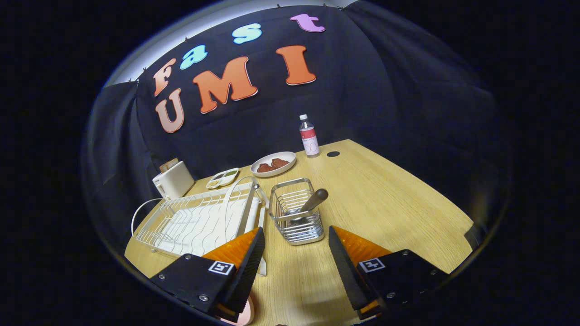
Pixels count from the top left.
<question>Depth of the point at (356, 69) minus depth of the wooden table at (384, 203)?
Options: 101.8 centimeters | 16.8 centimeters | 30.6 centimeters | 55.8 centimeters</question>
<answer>30.6 centimeters</answer>
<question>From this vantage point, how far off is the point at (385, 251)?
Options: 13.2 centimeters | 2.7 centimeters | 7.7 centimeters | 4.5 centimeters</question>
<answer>7.7 centimeters</answer>
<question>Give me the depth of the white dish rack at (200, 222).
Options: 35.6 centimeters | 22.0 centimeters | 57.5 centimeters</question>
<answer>35.6 centimeters</answer>
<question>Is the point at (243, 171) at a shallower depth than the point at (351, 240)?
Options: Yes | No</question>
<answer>No</answer>
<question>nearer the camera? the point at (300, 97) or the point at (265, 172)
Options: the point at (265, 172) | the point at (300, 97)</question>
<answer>the point at (265, 172)</answer>
